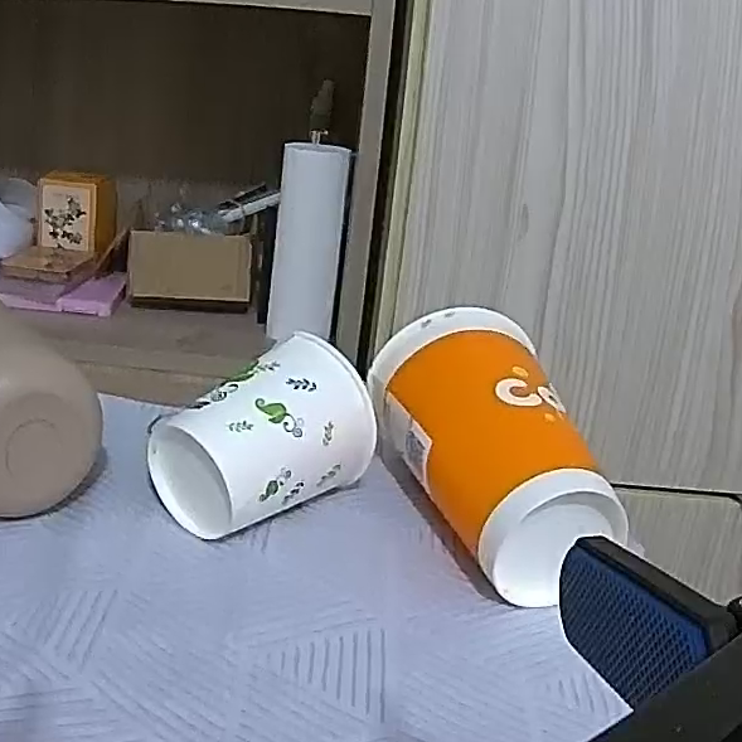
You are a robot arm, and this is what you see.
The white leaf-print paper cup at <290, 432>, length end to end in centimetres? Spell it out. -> ten centimetres
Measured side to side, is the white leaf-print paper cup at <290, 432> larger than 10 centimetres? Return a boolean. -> false
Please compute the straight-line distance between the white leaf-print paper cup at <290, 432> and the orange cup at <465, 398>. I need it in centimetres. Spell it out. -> eight centimetres
